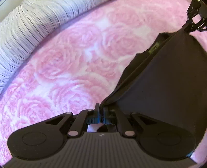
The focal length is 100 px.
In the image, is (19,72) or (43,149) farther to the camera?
(19,72)

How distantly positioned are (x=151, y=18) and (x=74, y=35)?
268mm

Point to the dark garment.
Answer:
(161, 80)

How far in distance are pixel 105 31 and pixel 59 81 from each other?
185 millimetres

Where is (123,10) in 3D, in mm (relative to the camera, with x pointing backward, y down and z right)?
(-270, -269, 75)

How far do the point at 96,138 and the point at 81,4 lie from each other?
13.15 inches

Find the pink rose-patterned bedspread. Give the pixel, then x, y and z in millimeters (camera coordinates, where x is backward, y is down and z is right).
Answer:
(67, 64), at (-234, -50, -90)

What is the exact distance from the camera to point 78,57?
0.236m

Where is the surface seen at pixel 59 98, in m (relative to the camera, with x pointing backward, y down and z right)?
(-0.216, 0.034, -0.103)

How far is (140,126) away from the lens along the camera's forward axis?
72mm

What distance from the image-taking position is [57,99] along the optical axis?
0.215m

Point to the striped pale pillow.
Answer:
[26, 32]

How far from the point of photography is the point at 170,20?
24.9 centimetres

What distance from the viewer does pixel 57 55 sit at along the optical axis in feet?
0.801

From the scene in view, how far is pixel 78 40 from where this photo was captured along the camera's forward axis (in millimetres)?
249

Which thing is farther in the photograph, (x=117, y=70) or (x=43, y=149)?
(x=117, y=70)

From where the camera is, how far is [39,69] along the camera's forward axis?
23.7 centimetres

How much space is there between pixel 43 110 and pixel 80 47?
7.54 inches

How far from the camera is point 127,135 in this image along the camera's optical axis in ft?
0.203

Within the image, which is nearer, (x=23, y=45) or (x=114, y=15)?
(x=23, y=45)
